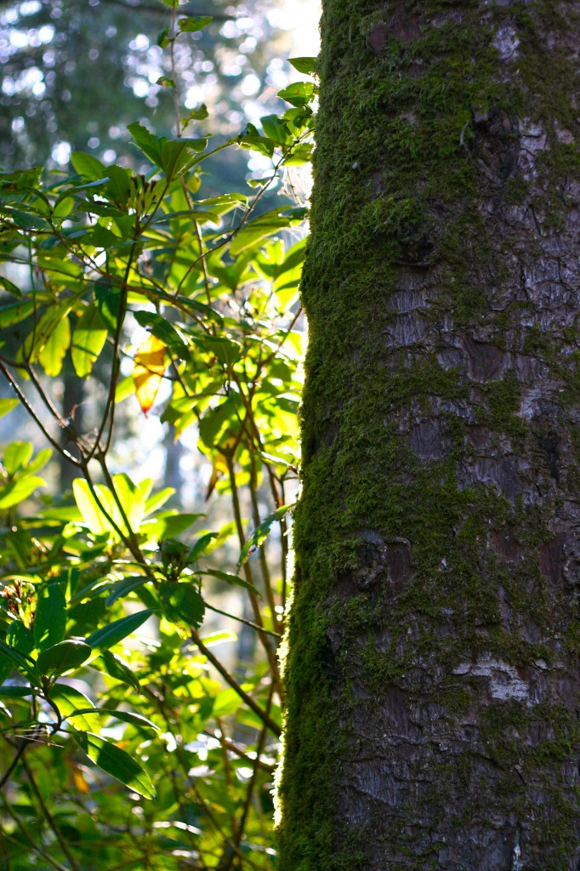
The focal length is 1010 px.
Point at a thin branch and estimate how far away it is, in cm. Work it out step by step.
Pixel: (236, 685)
Edge pixels: (191, 629), (279, 737)
Size in pixels = sqrt((279 - 191)^2 + (737 - 629)^2) = 139 px
True size: about 20.0 cm
Distance = focal length * true size / size in pixels = 1010 * 20.0 / 139 = 145.3 cm
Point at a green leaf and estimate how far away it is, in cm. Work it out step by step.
Pixel: (120, 717)
Edge pixels: (76, 711), (158, 727)
Size in pixels = sqrt((158 - 76)^2 + (727 - 711)^2) = 84 px
True size: about 9.6 cm
Distance = focal length * true size / size in pixels = 1010 * 9.6 / 84 = 115.4 cm
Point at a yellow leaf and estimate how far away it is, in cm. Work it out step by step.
Pixel: (149, 371)
Edge pixels: (145, 412), (153, 335)
Size in pixels = sqrt((153 - 145)^2 + (412 - 335)^2) = 77 px
True size: about 11.8 cm
Distance = focal length * true size / size in pixels = 1010 * 11.8 / 77 = 154.8 cm
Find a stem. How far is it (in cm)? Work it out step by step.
Pixel: (250, 575)
Edge pixels: (225, 452), (280, 691)
Size in pixels = sqrt((280 - 225)^2 + (691 - 452)^2) = 245 px
True size: about 37.1 cm
Distance = focal length * true size / size in pixels = 1010 * 37.1 / 245 = 152.9 cm
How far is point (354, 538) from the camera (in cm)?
103.4
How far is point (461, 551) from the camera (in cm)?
99.3
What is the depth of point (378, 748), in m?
0.983
